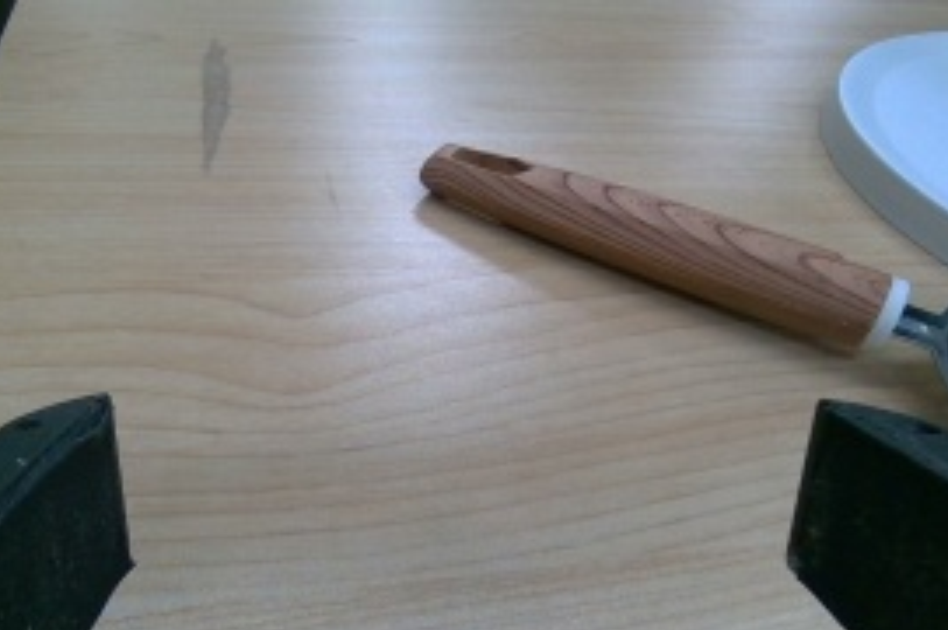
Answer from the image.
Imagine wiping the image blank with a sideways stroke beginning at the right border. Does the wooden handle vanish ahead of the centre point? yes
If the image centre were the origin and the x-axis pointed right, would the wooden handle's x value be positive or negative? positive
